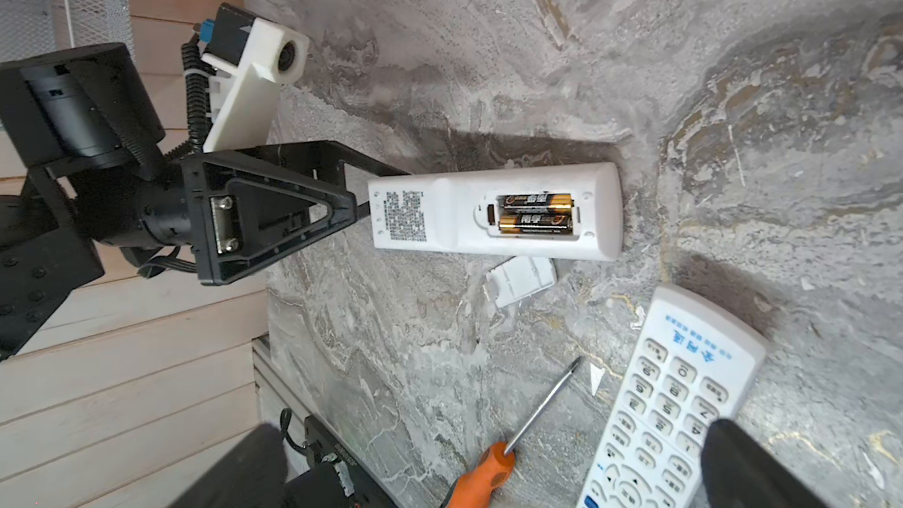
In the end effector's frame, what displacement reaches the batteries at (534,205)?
right 2.7 cm; down 2.9 cm; forward 15.8 cm

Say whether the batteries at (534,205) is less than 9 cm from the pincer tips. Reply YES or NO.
NO

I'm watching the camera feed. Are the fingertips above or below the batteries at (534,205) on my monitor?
below

